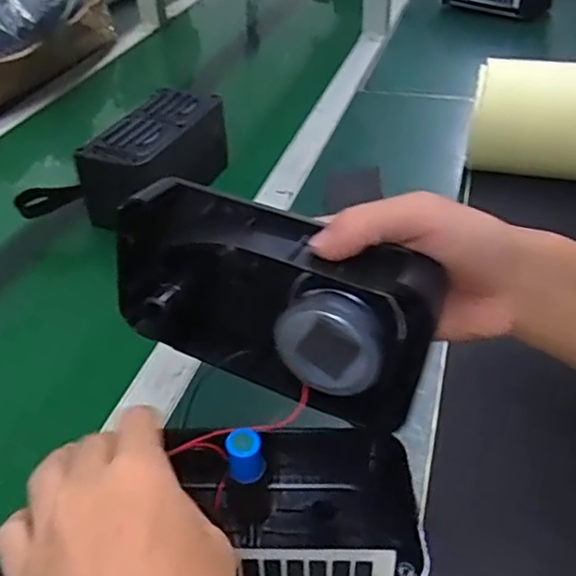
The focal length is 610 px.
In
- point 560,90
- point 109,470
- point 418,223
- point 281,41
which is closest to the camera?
point 109,470

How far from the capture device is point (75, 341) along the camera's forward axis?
68.7 centimetres

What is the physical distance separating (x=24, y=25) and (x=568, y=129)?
73.5 centimetres

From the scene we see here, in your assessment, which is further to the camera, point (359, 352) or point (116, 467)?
point (359, 352)

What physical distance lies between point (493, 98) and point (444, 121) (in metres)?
0.20

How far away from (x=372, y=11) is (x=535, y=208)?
66.3 cm

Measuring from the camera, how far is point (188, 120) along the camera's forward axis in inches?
25.22

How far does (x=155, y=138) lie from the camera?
60.3 centimetres

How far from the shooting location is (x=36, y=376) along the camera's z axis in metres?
0.67

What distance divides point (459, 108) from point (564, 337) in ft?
1.87

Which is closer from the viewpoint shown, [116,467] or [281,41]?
[116,467]

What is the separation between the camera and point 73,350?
68.8 cm

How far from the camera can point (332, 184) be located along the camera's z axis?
67.6 cm

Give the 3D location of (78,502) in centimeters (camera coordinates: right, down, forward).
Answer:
(-7.9, 8.0, 23.2)

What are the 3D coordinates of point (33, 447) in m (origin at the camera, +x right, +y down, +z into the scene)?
(-0.281, 0.173, 0.666)

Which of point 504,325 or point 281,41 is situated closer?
point 504,325

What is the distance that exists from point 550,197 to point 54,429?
594 millimetres

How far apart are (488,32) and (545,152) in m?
0.54

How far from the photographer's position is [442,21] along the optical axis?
1.10 meters

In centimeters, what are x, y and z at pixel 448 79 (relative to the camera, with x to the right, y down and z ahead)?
(27.6, -36.3, 105.7)

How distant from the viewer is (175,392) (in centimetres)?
46.4

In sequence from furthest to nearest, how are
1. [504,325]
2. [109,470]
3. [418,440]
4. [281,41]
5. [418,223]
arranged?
[281,41], [418,440], [504,325], [418,223], [109,470]

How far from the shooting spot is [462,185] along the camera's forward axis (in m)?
0.68
